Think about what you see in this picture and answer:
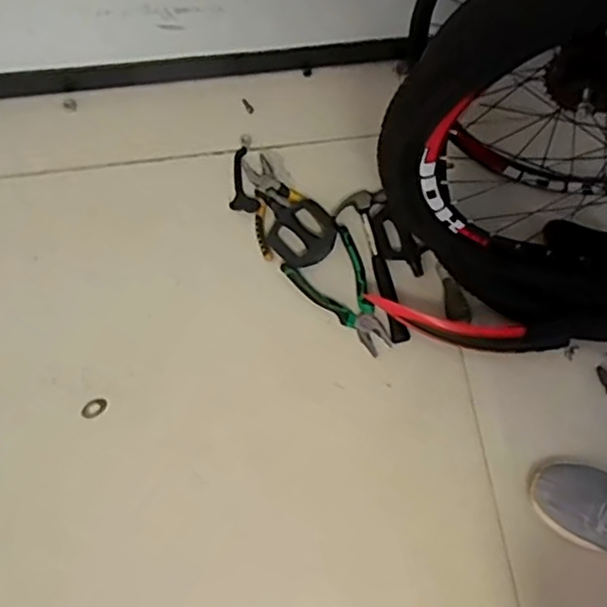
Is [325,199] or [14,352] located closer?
[14,352]

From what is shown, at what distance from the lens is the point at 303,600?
2.976 ft

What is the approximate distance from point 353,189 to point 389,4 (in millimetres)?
271

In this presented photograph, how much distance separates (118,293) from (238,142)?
285 mm

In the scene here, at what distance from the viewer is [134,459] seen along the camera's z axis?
2.964 feet

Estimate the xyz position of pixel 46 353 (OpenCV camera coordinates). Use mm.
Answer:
(-341, 67, 901)

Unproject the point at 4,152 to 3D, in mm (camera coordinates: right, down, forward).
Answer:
(-430, -219, 976)

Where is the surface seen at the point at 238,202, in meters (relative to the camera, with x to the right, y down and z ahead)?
(-0.093, -0.148, 0.962)

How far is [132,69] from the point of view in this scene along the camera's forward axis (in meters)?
0.97

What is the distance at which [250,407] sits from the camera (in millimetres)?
936

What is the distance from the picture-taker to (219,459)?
36.29 inches

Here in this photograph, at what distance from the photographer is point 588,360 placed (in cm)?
95.4

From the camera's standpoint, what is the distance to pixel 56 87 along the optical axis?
988mm

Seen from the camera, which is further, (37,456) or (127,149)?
(127,149)

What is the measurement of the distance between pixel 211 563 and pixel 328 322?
1.192ft

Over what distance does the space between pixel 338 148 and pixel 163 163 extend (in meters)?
0.27

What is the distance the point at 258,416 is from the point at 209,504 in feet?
0.44

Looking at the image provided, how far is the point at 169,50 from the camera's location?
936 millimetres

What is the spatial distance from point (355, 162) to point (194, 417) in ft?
1.49

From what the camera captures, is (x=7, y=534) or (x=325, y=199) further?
(x=325, y=199)

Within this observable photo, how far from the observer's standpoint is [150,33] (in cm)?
90.6
